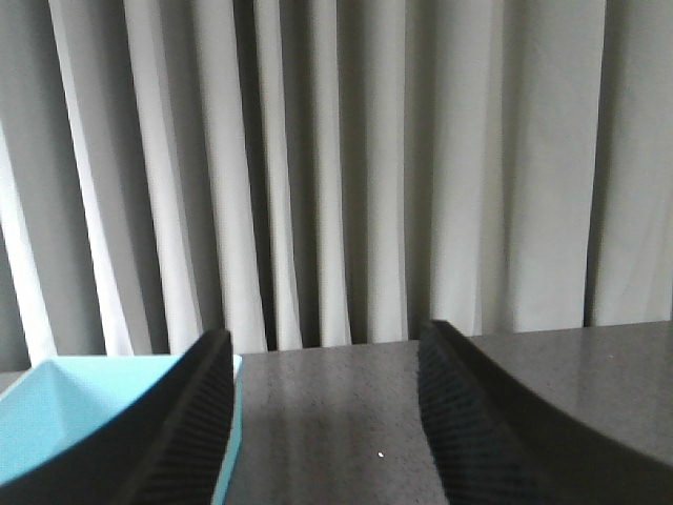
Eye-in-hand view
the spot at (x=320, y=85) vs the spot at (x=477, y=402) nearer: the spot at (x=477, y=402)
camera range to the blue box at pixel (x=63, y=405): 623 mm
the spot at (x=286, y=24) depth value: 708 mm
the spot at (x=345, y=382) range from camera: 722 mm
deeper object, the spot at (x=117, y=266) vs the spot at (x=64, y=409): the spot at (x=117, y=266)
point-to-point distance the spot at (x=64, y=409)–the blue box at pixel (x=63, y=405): 6 mm
